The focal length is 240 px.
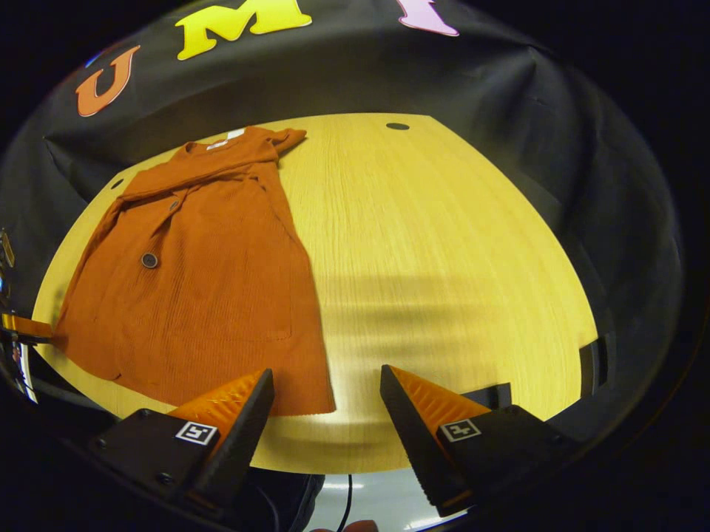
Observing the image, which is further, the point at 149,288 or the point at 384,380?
the point at 149,288

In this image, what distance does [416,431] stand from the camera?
76mm

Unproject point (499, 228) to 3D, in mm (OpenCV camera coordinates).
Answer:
(180, -52, 251)

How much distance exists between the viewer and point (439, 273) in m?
0.21

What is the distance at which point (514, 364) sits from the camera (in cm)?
15.5

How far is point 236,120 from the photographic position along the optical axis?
0.49m

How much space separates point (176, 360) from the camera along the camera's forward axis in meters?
0.15

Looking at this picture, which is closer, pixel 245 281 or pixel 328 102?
pixel 245 281

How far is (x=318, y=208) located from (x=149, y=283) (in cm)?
22.9

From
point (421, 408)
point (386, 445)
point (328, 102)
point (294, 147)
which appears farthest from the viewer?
point (328, 102)

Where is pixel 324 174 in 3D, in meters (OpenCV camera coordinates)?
(-0.042, -0.152, 0.323)

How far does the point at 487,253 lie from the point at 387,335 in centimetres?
14.9

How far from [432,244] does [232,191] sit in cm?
28.3

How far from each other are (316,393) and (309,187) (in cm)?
27.8

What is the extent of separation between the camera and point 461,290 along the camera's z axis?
201mm

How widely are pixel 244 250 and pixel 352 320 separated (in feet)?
0.46

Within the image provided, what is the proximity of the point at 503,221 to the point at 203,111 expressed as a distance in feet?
2.49

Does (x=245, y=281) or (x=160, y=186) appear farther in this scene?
(x=160, y=186)

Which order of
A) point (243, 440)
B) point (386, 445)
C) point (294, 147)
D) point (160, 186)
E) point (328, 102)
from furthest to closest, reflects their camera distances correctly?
point (328, 102) > point (294, 147) > point (160, 186) > point (386, 445) > point (243, 440)

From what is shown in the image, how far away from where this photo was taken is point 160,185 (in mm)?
303

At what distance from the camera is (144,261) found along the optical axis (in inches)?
8.16

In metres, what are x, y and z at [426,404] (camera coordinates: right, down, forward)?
(0.037, 0.075, 0.094)

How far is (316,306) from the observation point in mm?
194
